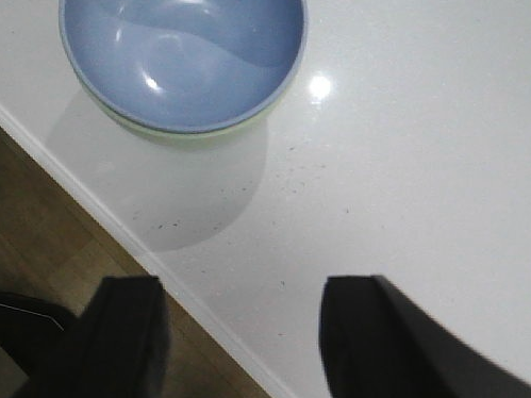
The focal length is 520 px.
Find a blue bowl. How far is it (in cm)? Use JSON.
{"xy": [184, 22], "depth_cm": 34.9}
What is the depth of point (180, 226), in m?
0.32
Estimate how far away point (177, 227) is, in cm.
32.1
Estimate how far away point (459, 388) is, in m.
0.07
